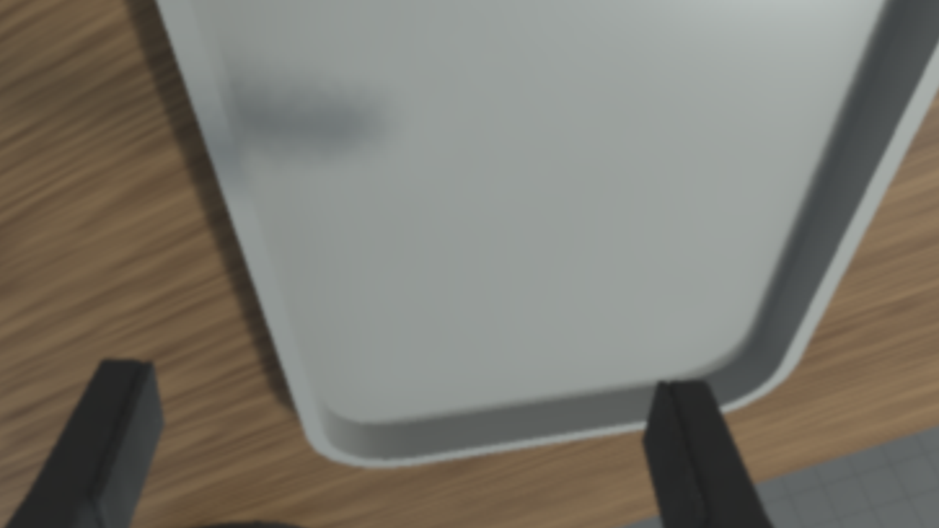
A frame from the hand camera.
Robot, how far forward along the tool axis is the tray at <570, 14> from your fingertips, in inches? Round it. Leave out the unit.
3
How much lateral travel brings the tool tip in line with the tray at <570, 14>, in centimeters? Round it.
4 right
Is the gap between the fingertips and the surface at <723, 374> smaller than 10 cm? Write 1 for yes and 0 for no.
0
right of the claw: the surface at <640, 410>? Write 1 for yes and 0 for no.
1
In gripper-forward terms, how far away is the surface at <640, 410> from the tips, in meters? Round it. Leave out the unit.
0.12
